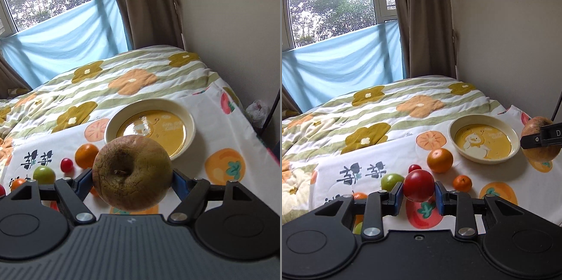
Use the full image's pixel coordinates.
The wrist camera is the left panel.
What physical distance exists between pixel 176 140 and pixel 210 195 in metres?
0.256

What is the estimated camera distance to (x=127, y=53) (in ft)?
3.835

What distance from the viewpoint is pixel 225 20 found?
0.644m

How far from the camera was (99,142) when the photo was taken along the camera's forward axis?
15.31 inches

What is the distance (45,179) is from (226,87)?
0.788m

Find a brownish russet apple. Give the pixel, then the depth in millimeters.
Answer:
[132, 172], 113 millimeters

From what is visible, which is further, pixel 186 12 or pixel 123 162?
pixel 186 12

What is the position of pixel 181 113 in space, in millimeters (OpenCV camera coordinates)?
(99, -62, 368)

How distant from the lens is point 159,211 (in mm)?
257

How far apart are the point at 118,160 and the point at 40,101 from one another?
1177 mm

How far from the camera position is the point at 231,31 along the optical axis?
65.8 centimetres

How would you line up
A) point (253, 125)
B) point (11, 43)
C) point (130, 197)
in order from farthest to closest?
point (11, 43) → point (253, 125) → point (130, 197)

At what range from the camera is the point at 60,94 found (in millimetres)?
1023

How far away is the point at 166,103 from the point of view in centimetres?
39.4

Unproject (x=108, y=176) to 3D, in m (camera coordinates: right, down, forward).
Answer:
(-0.023, 0.026, 0.114)

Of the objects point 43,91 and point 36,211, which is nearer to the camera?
point 36,211

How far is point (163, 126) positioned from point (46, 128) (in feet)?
2.413

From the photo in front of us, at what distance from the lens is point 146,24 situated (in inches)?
46.18
